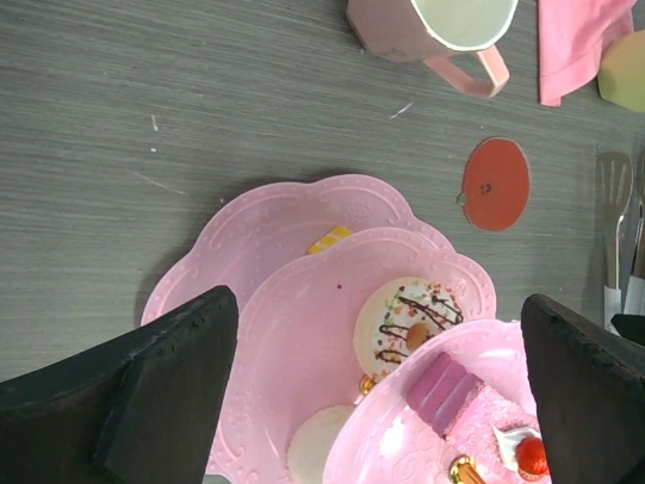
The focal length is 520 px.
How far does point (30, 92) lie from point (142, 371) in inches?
11.74

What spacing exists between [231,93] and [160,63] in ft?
0.159

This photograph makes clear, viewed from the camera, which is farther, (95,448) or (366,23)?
(366,23)

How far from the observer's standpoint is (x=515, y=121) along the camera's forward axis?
0.457 meters

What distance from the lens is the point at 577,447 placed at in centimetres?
10.0

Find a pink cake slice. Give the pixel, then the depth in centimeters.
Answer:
(445, 388), 19.6 centimeters

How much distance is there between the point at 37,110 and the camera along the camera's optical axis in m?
0.334

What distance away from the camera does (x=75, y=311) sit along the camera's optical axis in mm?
361

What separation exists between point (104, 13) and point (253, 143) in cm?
12.0

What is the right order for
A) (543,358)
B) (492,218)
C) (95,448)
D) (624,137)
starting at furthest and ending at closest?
(624,137) → (492,218) → (543,358) → (95,448)

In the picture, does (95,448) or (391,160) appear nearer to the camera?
(95,448)

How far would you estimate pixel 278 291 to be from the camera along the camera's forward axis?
287mm

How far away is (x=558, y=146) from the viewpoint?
0.481 m

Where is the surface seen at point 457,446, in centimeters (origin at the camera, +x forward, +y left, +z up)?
(18.9, -5.1, -7.7)

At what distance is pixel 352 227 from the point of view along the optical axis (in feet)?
1.354

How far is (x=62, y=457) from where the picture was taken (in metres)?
0.073

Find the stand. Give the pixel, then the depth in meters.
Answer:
(273, 230), 0.390 meters

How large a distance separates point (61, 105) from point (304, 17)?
172mm

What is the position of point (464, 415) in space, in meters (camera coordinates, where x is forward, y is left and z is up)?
(0.188, -0.053, -0.065)
